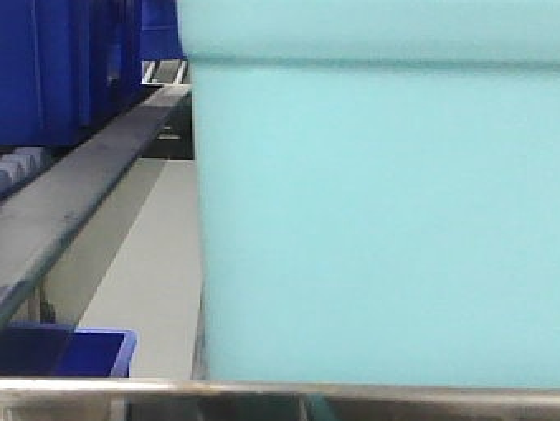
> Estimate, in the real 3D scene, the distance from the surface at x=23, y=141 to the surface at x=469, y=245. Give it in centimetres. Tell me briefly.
From the surface at x=23, y=141 to the surface at x=469, y=245 it is 44.5 cm.
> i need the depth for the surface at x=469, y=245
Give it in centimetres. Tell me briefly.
The camera is separated from the surface at x=469, y=245 by 23.0 cm.
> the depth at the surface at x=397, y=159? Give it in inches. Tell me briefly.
The camera sees the surface at x=397, y=159 at a depth of 8.6 in.
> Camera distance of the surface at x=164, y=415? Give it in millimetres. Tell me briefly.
The surface at x=164, y=415 has a depth from the camera of 103 mm.
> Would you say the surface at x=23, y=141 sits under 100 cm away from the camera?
Yes
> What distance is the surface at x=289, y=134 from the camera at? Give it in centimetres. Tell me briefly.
The estimated depth of the surface at x=289, y=134 from the camera is 21.7 cm.
